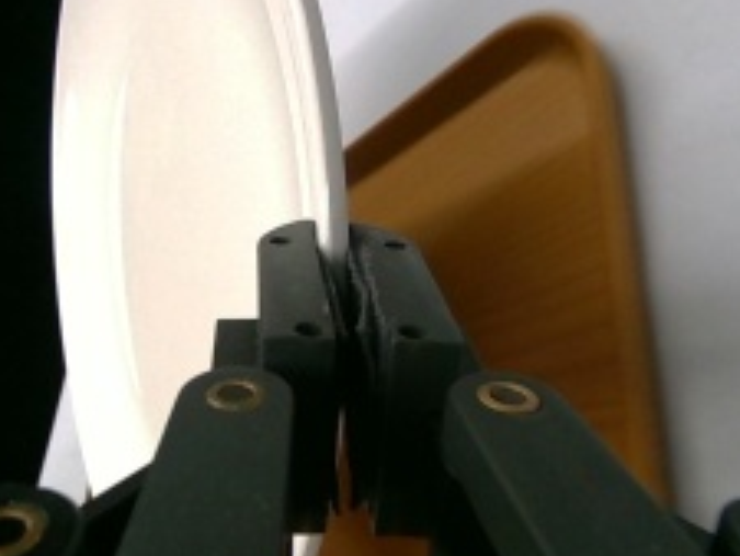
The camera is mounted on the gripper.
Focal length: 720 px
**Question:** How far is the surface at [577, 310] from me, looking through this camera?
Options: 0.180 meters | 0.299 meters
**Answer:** 0.180 meters

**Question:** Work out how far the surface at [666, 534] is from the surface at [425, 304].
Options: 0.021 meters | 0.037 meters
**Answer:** 0.037 meters

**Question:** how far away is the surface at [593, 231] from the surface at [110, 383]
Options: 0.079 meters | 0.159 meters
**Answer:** 0.159 meters

